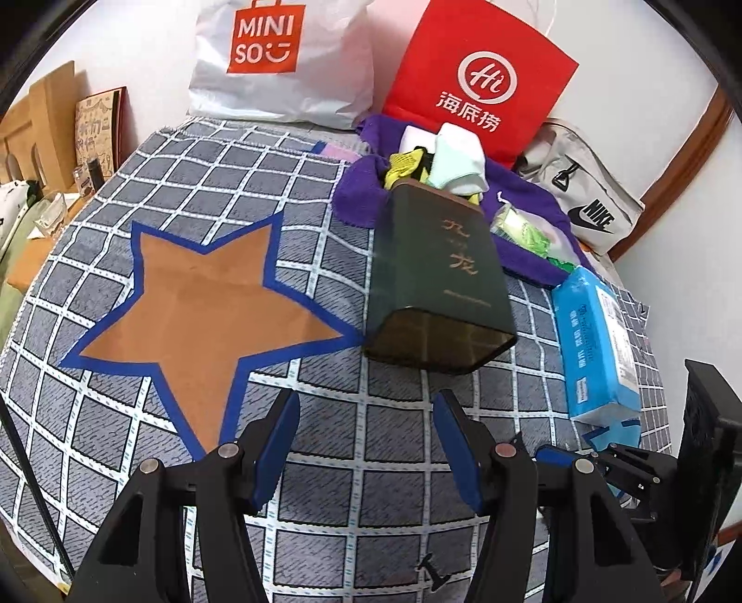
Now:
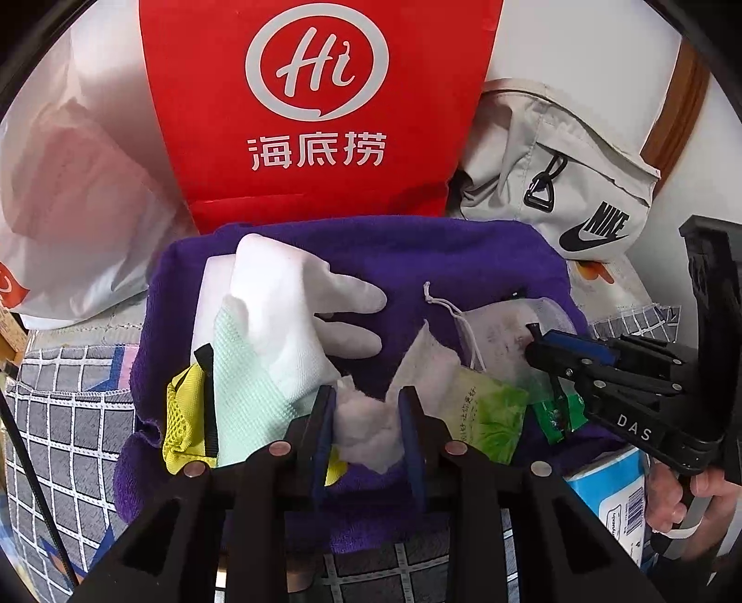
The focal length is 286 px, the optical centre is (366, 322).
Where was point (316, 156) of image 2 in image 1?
[467, 114]
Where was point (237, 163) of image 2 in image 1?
[429, 98]
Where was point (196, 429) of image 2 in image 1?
[415, 169]
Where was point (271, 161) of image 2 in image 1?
[447, 106]
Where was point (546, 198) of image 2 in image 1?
[564, 184]
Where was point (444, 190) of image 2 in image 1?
[513, 159]
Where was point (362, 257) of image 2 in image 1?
hidden
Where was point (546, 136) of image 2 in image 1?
[571, 152]
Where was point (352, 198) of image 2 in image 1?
hidden
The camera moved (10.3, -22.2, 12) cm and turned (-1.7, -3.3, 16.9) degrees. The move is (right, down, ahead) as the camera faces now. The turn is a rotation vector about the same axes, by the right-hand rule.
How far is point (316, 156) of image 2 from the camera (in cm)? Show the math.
Match in image 1: (467, 114)
Lens distortion: too large to triangulate
Depth ≈ 17.3 cm
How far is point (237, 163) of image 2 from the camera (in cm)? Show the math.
Match in image 1: (429, 98)
Lens distortion: too large to triangulate
Depth ≈ 16.7 cm
